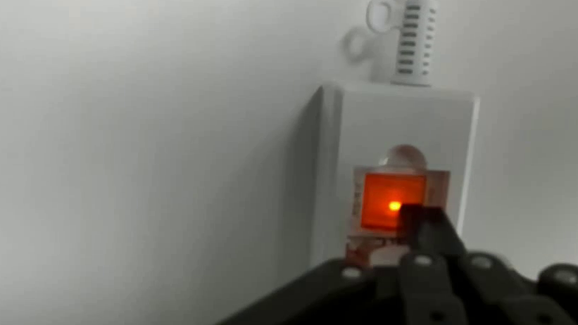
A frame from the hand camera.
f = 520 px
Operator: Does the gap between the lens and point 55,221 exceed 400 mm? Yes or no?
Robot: no
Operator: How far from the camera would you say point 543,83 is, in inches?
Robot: around 8.0 in
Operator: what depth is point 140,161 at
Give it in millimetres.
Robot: around 202 mm
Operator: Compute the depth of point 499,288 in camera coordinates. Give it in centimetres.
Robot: around 11.2 cm
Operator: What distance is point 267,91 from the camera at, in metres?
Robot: around 0.199 m
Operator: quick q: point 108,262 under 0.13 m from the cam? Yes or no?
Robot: no
